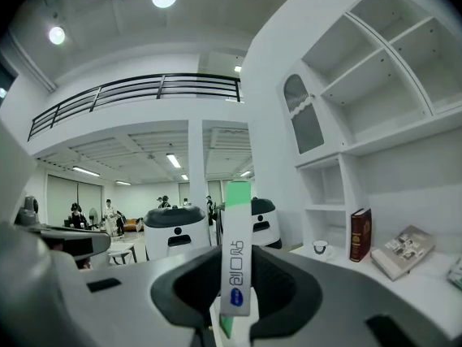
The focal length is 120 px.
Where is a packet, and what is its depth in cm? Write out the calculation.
Pixel: (236, 253)
Edge pixels: (221, 248), (251, 249)
Span in pixels = sqrt((251 - 221)^2 + (249 - 248)^2) = 30 px
Actual span ≈ 2.4 cm
Depth = focal length * actual span / span in pixels = 120 * 2.4 / 30 = 9.6 cm
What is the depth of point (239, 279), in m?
0.08
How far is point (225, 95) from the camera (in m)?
2.20
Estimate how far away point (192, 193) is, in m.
1.67
